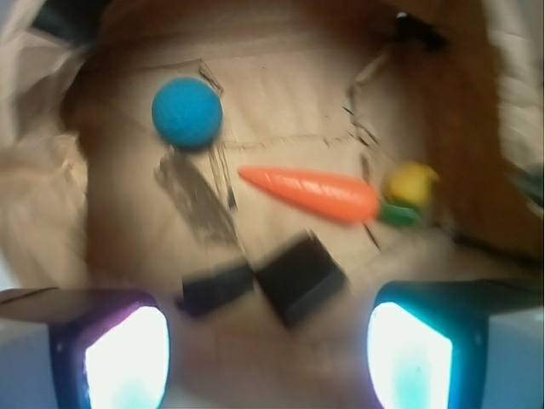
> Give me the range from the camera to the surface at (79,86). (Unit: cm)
17.9
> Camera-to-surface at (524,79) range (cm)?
10.1
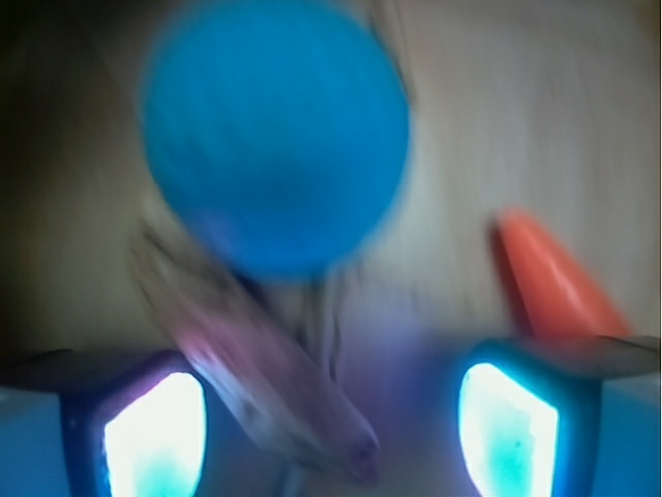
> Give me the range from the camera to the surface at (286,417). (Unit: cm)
6.8
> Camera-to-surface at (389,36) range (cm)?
7.5
